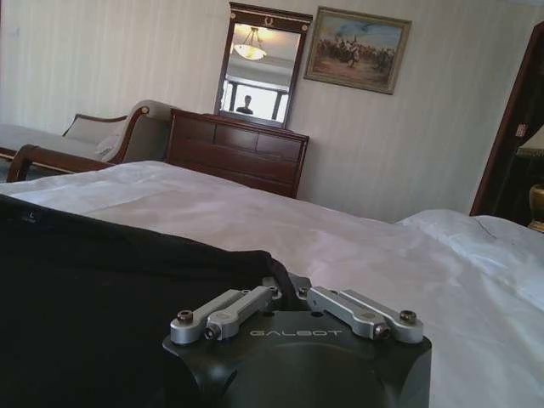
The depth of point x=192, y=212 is 28 inches.
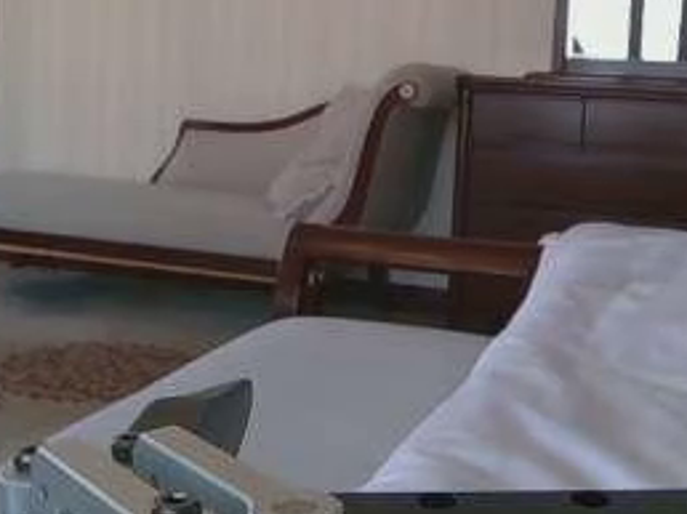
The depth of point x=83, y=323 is 136 inches.
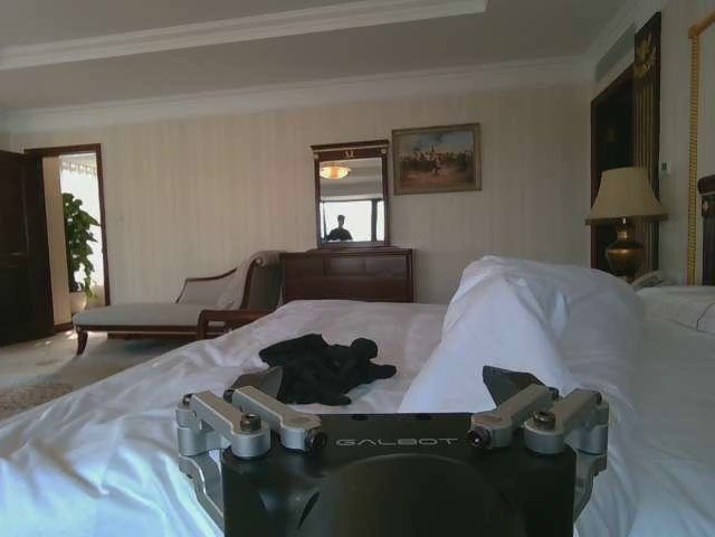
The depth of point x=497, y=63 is 152 inches.
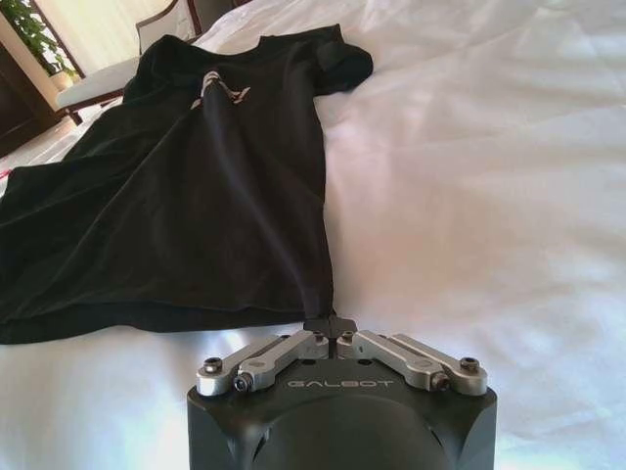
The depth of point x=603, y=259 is 8 inches.
